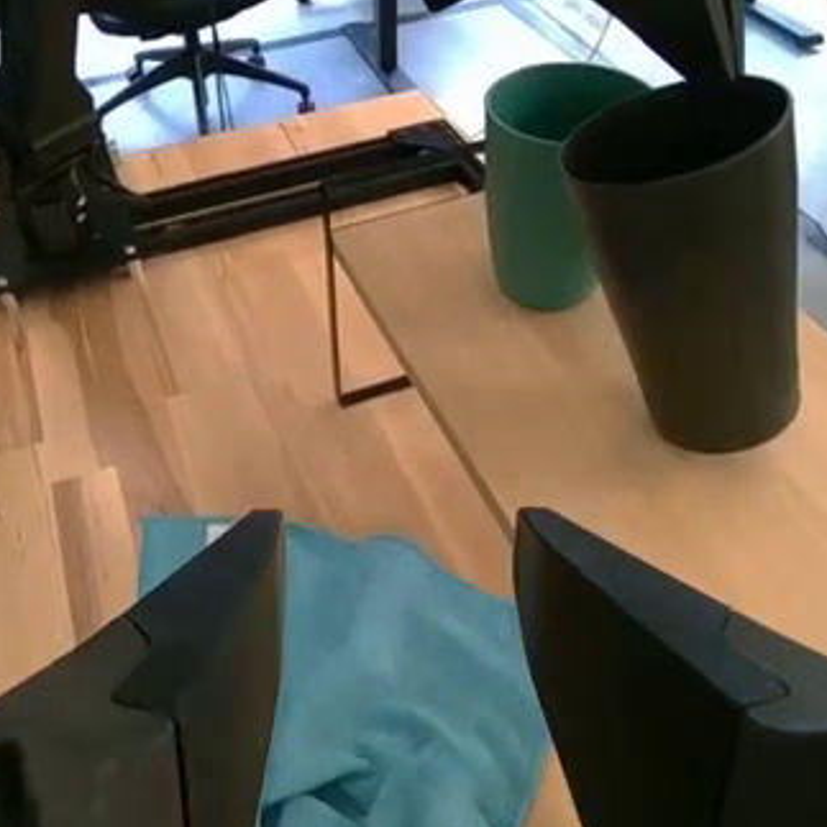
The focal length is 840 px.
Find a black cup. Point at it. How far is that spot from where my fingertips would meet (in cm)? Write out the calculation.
Where the fingertips would meet: pixel (412, 546), depth ≈ 10.9 cm
Black cup: pixel (710, 177), depth ≈ 26.5 cm
Ahead = object depth - fingertip depth = 26.5 - 10.9 = 15.6 cm
Right of the fingertips ≈ 11.0 cm
Down from the fingertips ≈ -9.1 cm
Distance = √(ahead² + right² + down²) = √(15.6² + 11.0² + (-9.1)²) = 21.1 cm
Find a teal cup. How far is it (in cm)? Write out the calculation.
Position in the image: (546, 96)
Opposite edges: (511, 298), (574, 66)
Size in the image = √((574 - 511)² + (298 - 66)²) = 240 px
Actual size ≈ 11.6 cm
Depth = focal length · actual size / size in the image = 840 · 11.6 / 240 = 40.6 cm
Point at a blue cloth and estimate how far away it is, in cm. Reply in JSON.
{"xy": [408, 748], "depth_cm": 41.3}
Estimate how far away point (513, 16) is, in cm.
325.3
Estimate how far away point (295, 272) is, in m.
0.715
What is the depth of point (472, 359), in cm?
41.1
